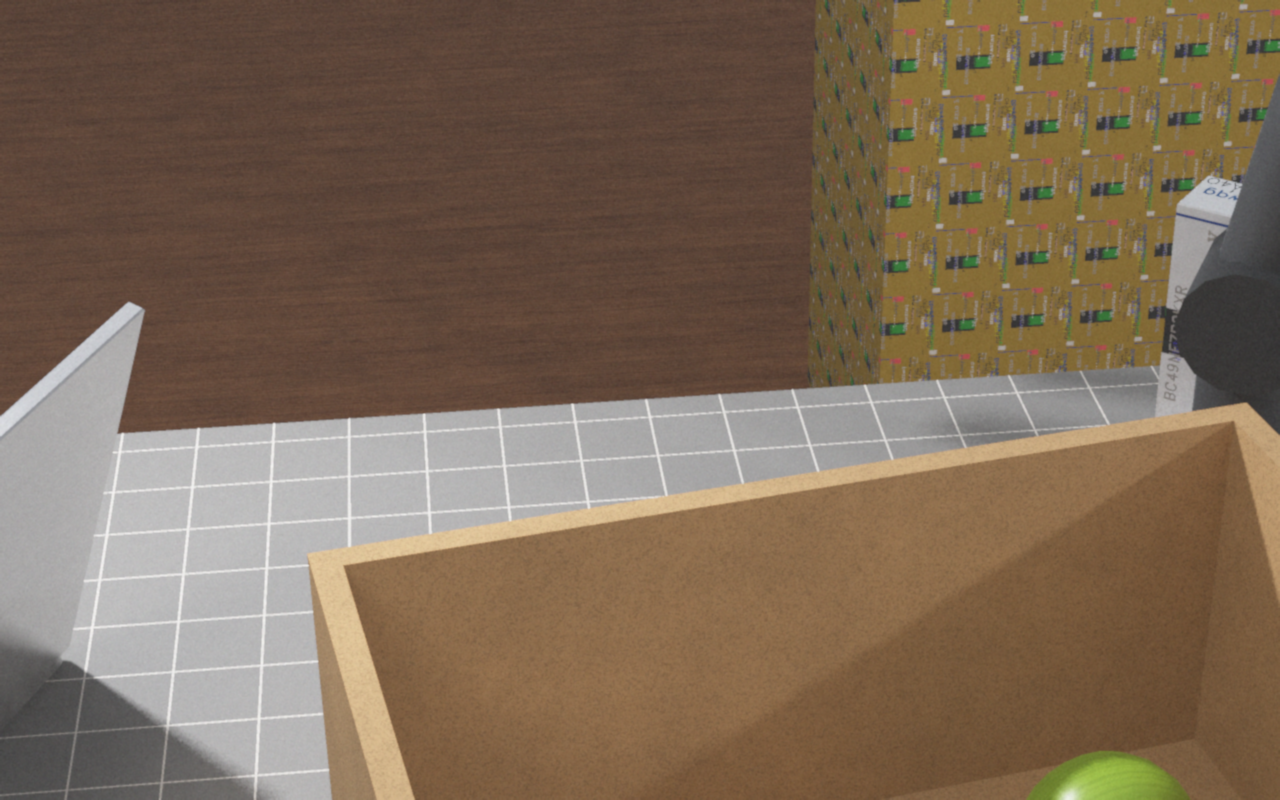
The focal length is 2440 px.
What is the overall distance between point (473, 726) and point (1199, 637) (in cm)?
32.6

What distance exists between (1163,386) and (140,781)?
0.54 metres

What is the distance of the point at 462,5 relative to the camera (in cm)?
418.4

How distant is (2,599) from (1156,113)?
1620mm

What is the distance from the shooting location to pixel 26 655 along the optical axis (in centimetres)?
111.3

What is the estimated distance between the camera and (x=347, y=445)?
134.3 cm

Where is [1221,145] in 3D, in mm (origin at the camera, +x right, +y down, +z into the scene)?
(583, -255, 2440)

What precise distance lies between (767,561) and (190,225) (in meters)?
2.57

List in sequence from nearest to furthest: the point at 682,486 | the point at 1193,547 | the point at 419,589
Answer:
the point at 419,589, the point at 1193,547, the point at 682,486

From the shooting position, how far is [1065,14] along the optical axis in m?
2.35

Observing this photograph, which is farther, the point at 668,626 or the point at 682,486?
the point at 682,486

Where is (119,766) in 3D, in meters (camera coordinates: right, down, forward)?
(-0.235, 0.166, 1.102)

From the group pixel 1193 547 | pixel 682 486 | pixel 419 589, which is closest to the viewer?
pixel 419 589

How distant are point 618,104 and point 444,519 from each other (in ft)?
8.46

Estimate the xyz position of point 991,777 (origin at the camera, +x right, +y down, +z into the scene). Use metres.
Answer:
(0.156, 0.167, 1.080)

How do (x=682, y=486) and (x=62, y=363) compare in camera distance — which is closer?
(x=62, y=363)

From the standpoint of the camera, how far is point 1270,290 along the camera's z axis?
1069 millimetres

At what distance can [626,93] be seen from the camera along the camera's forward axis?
383.8 centimetres

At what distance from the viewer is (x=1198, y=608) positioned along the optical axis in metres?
1.06

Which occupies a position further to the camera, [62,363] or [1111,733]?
[1111,733]

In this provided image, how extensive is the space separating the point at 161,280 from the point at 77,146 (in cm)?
49.4

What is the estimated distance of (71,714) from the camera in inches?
44.72

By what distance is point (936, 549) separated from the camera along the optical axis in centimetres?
100.9
